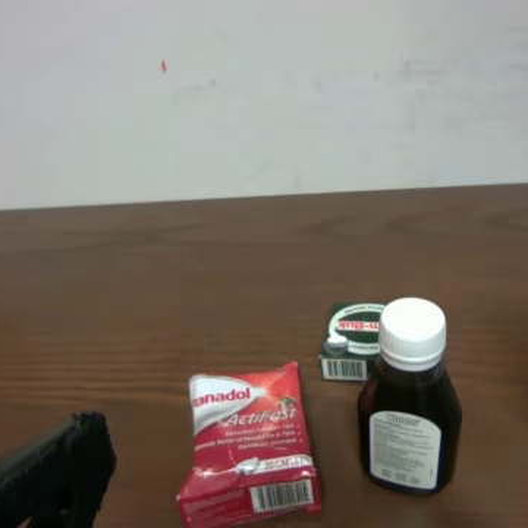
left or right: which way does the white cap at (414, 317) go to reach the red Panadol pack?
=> Left
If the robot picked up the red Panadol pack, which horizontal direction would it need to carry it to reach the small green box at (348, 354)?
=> Right
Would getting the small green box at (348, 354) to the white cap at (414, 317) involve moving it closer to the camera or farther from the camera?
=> Closer
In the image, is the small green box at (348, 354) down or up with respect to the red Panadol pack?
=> Up
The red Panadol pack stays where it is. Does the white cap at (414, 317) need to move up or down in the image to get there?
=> Down
